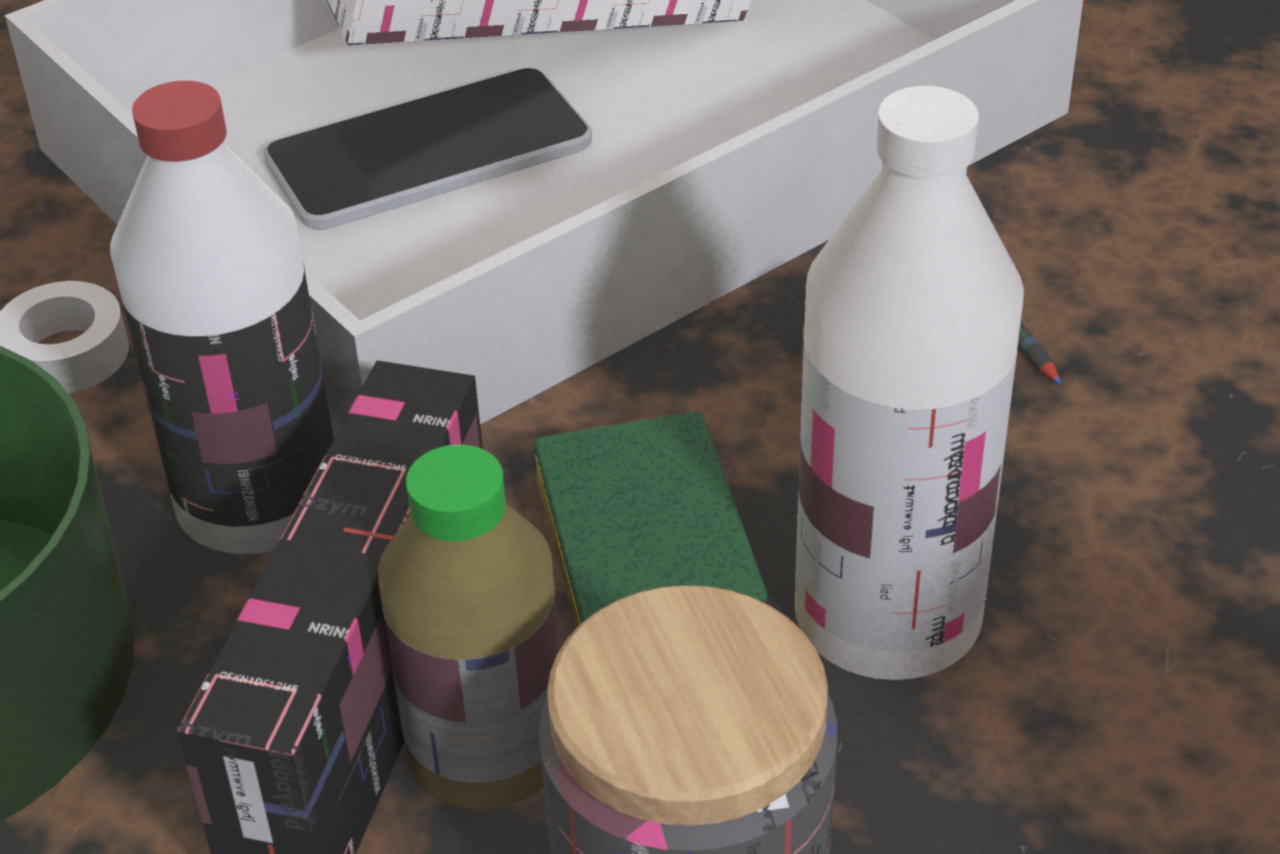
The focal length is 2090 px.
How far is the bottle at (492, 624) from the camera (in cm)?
67.6
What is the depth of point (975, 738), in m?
0.734
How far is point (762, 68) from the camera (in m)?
1.046
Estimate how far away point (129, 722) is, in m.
0.750
